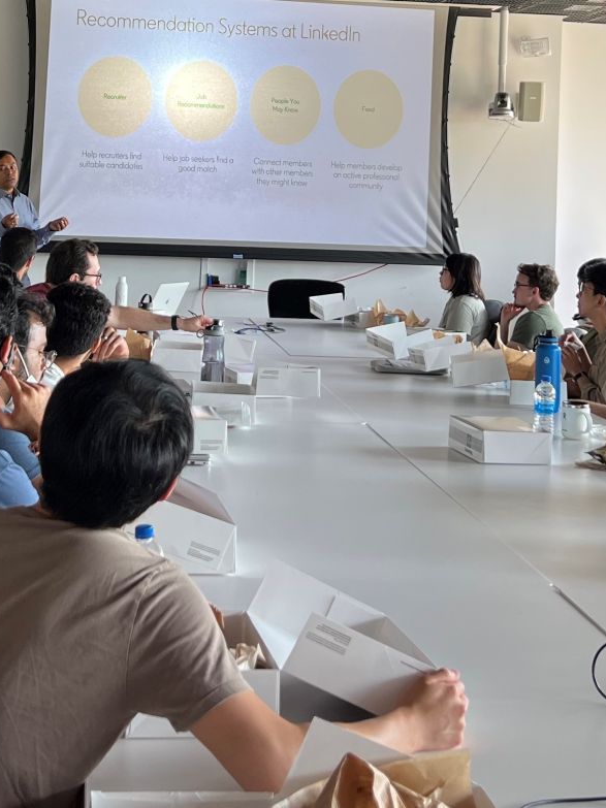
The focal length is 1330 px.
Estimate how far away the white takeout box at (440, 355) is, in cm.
538.3
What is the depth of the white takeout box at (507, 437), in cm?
345.3
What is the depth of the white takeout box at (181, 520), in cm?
228.5
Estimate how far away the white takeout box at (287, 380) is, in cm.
459.0
